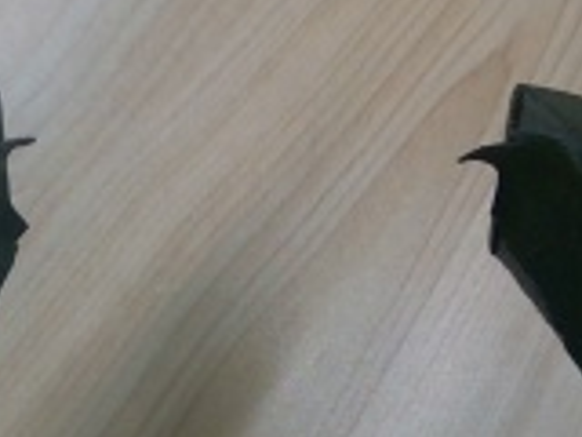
**depth of the surface at [514, 238]**
About 10.8 cm.

**Can you estimate how far the surface at [361, 96] is from the surface at [74, 340]?**
About 7.6 cm.

**Tell me how far into the scene the surface at [100, 176] sits, measured from the camera.**
About 14.4 cm.

**What is the direct line distance between the surface at [514, 238] and the surface at [92, 420]?**
About 7.3 cm.

**Which would the camera see as farther away: the surface at [92, 420] or the surface at [351, 45]?**
The surface at [351, 45].

**How far away from the viewer does the surface at [361, 96] sit?**
About 16.6 cm.

**i need the depth for the surface at [270, 282]**
About 14.8 cm.

